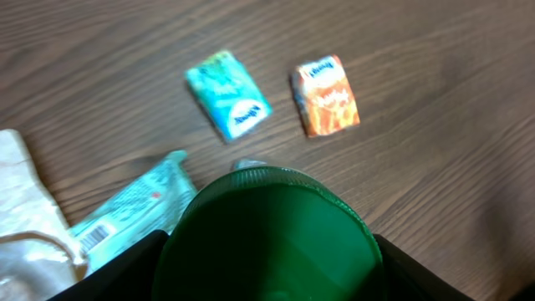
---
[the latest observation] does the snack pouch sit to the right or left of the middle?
left
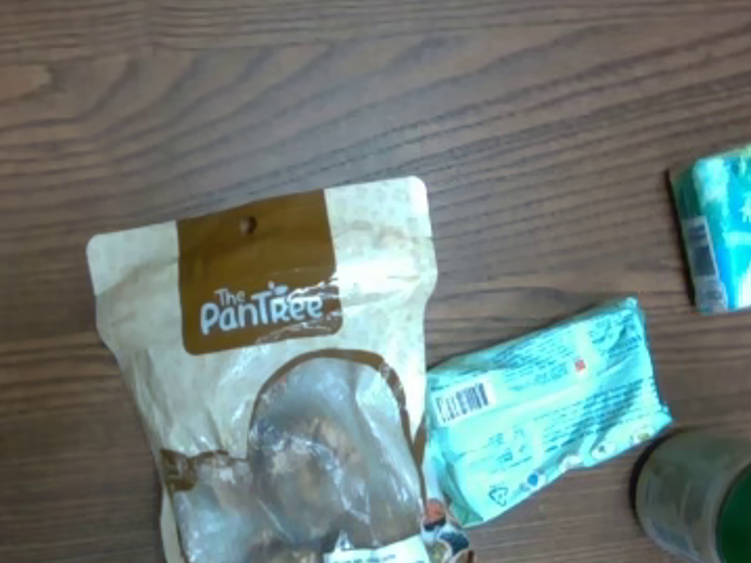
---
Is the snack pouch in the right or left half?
left
